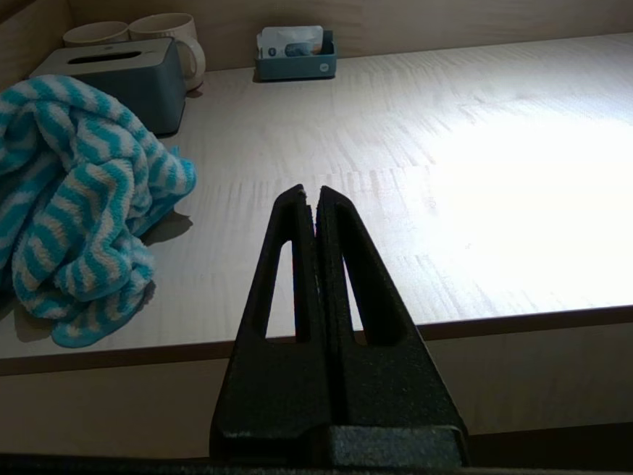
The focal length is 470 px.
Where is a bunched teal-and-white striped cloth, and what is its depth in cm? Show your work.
Position in the image: (51, 208)
Edges: (21, 303), (102, 92)
Size in pixels = √((102 − 21)² + (303 − 92)²) = 226 px
True size ≈ 15.8 cm
Depth = focal length × true size ÷ size in pixels = 470 × 15.8 ÷ 226 = 32.9 cm
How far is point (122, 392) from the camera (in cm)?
35.4
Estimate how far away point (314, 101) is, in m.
0.617
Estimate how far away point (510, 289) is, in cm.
33.9
